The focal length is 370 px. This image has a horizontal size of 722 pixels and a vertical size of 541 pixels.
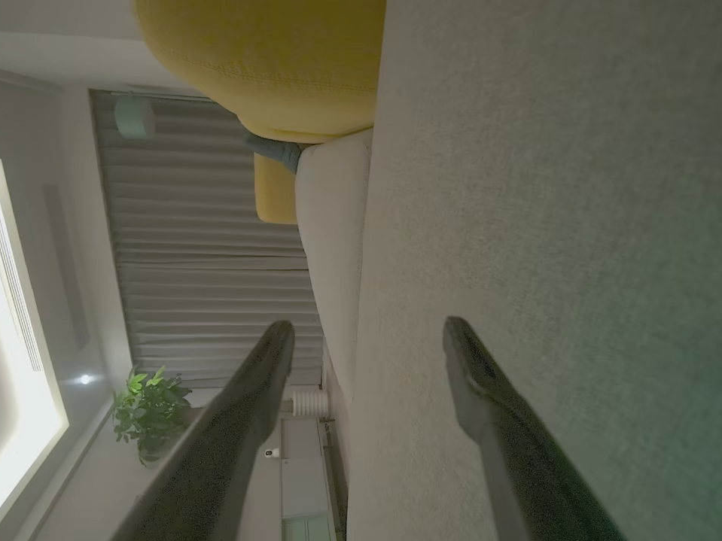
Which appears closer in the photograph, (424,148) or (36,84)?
(424,148)

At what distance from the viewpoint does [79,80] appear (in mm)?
2848

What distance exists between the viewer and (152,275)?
381.3 cm

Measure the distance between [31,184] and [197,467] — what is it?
3.966 m

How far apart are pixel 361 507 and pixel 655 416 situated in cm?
37.5

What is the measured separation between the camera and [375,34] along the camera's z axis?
0.500 m

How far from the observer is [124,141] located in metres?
3.477

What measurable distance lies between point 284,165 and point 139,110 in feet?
4.344

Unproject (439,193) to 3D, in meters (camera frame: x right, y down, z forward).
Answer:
(0.043, -0.042, 0.209)

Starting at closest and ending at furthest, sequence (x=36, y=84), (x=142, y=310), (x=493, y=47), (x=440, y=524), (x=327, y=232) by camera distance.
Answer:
(x=493, y=47), (x=440, y=524), (x=327, y=232), (x=36, y=84), (x=142, y=310)

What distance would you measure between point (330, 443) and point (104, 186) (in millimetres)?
3201

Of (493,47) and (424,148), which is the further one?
(424,148)

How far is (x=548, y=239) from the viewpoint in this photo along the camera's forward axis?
13.2cm

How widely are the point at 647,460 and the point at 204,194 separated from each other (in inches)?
158.82

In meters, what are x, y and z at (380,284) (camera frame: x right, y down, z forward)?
(0.017, 0.012, 0.319)

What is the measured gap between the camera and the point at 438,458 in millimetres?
205

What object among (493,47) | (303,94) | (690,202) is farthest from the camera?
(303,94)

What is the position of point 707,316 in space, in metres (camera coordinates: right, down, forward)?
(0.082, 0.011, 0.085)

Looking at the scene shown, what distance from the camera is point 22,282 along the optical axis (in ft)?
8.991

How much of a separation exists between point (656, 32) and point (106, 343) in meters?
4.757

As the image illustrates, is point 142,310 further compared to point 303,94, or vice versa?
point 142,310

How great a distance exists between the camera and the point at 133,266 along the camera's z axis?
3761 mm

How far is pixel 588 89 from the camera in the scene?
117 millimetres
